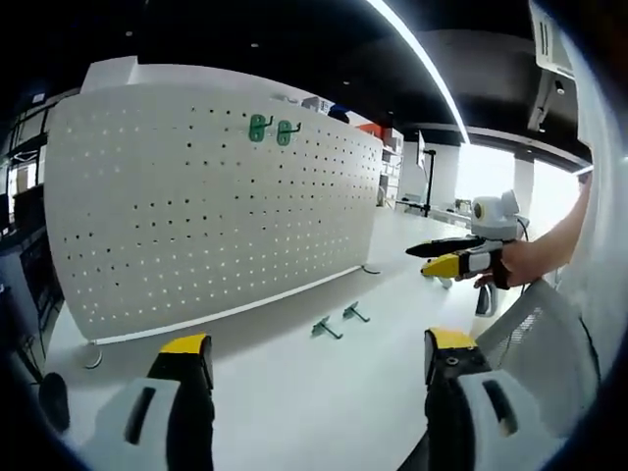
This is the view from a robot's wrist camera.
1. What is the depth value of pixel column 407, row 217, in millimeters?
approx. 1709 mm
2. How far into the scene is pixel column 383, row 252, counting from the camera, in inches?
approx. 29.3 in
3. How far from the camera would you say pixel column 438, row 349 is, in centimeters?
approx. 7.6 cm
